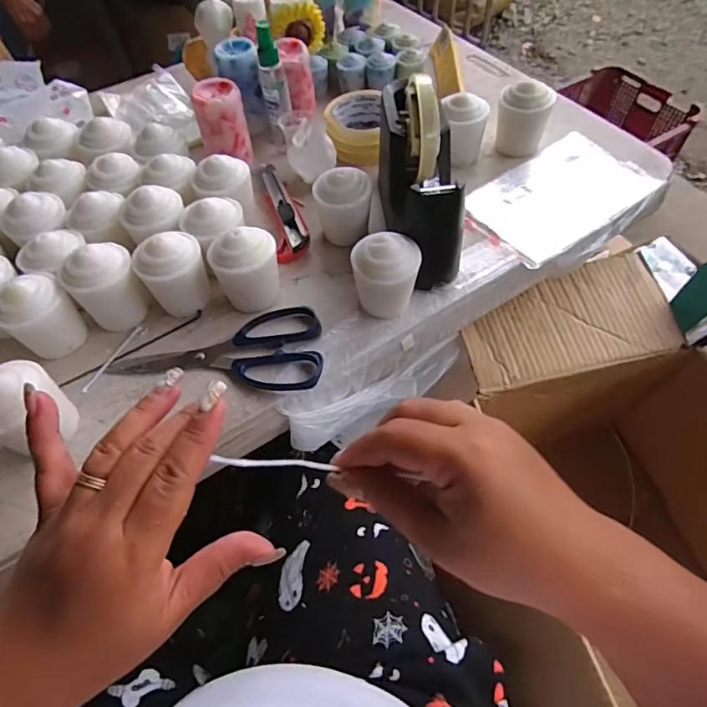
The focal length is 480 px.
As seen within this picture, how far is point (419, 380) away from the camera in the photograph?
0.52 metres

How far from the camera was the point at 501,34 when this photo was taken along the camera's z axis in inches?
91.11

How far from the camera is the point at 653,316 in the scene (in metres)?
0.55

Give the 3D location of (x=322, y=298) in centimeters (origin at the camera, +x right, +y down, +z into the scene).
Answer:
(-2.9, -5.2, 45.4)

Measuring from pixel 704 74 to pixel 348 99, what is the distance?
223.4cm

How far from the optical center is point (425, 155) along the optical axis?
1.339 ft

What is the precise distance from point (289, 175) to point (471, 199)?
20.9 centimetres

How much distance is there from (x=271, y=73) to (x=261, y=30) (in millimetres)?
40

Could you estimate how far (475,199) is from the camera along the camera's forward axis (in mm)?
515

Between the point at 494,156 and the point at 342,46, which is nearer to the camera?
the point at 494,156

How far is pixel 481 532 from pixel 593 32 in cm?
284.9

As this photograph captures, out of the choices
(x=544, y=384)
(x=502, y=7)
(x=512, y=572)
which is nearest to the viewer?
(x=512, y=572)

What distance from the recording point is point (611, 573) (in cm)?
19.5

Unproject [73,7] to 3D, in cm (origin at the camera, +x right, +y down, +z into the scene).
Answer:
(-95.3, -117.8, 163.9)

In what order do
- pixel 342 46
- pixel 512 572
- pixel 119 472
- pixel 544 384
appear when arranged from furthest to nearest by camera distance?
pixel 342 46 > pixel 544 384 > pixel 119 472 > pixel 512 572

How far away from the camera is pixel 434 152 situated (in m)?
0.41

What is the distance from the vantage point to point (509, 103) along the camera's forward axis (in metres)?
0.52

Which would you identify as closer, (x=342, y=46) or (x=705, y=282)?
(x=705, y=282)

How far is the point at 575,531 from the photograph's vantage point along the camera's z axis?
0.642 feet

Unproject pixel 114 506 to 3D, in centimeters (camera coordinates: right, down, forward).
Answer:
(-10.3, 6.6, 20.9)

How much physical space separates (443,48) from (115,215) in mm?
485

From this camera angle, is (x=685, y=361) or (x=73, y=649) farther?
(x=685, y=361)

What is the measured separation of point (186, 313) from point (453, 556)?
1.091 ft
